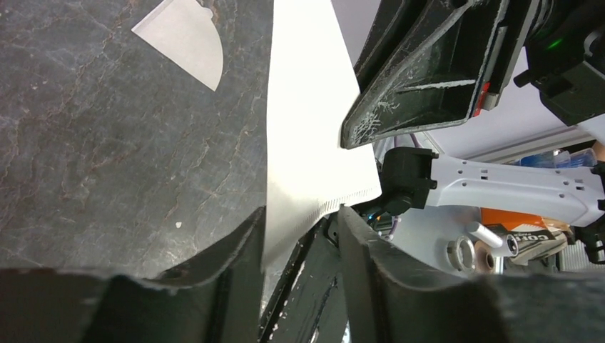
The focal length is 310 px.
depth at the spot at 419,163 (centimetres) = 43.2
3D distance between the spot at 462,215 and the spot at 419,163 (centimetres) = 42.1
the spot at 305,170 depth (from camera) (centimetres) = 13.1
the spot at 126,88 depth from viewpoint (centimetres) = 35.3
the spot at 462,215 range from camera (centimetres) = 76.4
